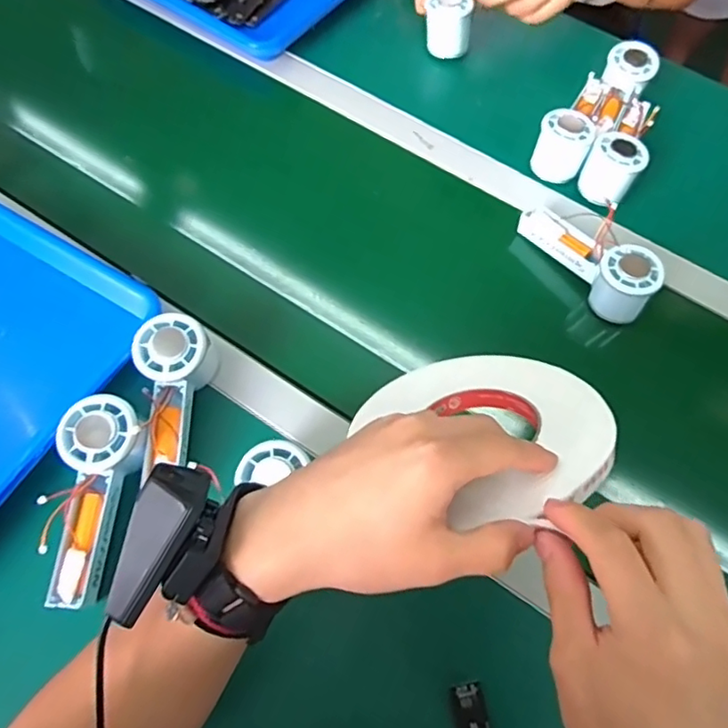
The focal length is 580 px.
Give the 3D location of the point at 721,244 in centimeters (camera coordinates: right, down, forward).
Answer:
(40.3, -13.5, 62.2)

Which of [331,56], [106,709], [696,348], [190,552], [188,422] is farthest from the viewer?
[696,348]

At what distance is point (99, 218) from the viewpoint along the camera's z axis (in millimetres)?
1569

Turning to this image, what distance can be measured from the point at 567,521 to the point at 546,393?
115mm

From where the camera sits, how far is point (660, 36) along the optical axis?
1556mm

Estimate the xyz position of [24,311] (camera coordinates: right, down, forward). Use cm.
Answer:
(-37.2, -6.0, 65.7)

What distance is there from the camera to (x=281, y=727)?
1.437 feet

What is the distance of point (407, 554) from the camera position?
0.895 feet

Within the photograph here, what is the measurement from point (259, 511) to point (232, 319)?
3.748ft

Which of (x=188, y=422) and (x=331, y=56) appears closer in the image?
(x=188, y=422)

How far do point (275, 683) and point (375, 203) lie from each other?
1033 millimetres

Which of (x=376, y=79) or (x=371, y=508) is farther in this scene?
(x=376, y=79)

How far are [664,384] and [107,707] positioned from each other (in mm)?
1337

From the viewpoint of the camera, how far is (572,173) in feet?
2.009

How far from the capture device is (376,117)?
671 millimetres

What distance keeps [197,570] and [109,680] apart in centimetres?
9.5

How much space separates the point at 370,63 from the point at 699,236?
0.465m

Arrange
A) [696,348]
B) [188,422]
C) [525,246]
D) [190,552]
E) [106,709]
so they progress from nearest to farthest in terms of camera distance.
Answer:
[190,552]
[106,709]
[188,422]
[525,246]
[696,348]

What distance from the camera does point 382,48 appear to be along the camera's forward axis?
739 millimetres

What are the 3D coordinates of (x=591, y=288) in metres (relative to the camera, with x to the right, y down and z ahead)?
(0.230, -0.077, 0.567)

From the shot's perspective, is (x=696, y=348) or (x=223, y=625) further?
(x=696, y=348)

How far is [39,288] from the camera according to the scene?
2.159ft

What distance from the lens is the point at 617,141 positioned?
0.575 m
